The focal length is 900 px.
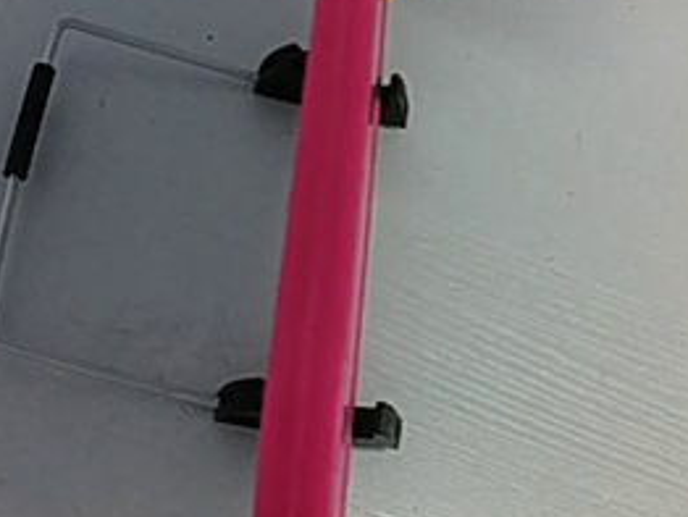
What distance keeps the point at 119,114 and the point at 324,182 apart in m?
0.34

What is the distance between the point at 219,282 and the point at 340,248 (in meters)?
0.31

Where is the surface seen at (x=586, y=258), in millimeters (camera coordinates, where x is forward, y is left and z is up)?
(441, -122, -2)

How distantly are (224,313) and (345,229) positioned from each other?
305mm

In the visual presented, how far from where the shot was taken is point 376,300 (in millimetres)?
397

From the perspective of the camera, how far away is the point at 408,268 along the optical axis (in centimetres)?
40.8

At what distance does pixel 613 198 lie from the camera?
0.46 meters

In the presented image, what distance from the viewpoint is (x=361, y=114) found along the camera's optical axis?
0.08 meters

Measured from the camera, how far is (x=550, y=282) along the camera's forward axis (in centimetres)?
42.8

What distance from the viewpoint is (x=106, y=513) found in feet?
1.08

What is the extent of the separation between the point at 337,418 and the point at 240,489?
0.29 m

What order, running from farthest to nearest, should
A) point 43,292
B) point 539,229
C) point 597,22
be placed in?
point 597,22 → point 539,229 → point 43,292

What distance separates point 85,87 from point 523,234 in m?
0.22

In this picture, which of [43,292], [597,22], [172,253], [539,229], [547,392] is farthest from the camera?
[597,22]

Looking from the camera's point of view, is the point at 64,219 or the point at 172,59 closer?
the point at 64,219

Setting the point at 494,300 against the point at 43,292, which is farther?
the point at 494,300

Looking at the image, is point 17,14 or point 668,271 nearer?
point 17,14

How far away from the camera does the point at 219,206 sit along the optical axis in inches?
15.42

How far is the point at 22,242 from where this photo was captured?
1.170 feet

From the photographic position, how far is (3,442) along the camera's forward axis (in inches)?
12.79

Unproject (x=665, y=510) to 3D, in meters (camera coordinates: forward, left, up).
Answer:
(0.400, -0.152, -0.123)

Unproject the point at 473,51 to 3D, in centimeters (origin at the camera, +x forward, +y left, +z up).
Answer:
(47.1, -7.1, 11.1)

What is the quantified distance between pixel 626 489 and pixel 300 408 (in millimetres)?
367
